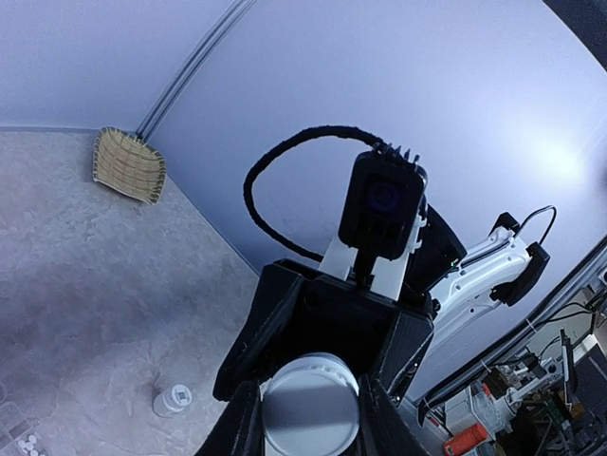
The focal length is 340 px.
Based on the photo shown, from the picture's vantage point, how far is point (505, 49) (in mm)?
565

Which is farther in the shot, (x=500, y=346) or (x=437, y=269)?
(x=500, y=346)

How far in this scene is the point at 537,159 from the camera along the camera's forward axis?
0.59 metres

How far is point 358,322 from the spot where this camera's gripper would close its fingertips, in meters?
0.08

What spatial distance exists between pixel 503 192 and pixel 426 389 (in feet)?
1.67

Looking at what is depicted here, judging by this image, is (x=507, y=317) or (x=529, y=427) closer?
(x=507, y=317)

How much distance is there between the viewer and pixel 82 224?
0.43m

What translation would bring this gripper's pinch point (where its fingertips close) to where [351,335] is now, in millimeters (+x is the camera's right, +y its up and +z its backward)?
(23, -4, -72)

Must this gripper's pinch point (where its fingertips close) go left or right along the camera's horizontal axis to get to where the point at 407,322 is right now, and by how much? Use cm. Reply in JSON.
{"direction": "right", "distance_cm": 4.9}

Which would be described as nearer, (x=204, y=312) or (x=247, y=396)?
(x=247, y=396)

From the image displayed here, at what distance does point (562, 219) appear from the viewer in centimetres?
59.4

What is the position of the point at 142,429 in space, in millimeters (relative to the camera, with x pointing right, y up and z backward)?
(-175, -217, -288)

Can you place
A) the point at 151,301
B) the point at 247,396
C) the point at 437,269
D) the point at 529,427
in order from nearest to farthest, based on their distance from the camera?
the point at 247,396 → the point at 437,269 → the point at 151,301 → the point at 529,427

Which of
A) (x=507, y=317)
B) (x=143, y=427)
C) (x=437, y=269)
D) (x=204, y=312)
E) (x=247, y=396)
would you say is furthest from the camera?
(x=507, y=317)

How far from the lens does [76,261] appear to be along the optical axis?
0.38 metres

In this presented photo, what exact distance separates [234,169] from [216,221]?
13.9 centimetres

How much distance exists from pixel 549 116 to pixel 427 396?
726mm

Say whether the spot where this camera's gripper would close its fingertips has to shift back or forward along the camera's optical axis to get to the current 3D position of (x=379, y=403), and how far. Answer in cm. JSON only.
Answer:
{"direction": "back", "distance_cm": 1.8}

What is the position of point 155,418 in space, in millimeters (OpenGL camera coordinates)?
(-169, -214, -311)

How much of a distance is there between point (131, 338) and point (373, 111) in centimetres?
61.1

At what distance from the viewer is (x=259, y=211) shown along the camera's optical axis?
0.78 metres

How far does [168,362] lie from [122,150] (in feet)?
1.55

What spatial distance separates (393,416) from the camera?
0.07 metres

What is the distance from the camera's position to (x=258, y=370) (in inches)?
5.15

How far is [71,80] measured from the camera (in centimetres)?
49.7

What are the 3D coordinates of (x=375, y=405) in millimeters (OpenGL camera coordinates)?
(18, -45, -76)

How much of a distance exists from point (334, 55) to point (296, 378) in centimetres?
72.3
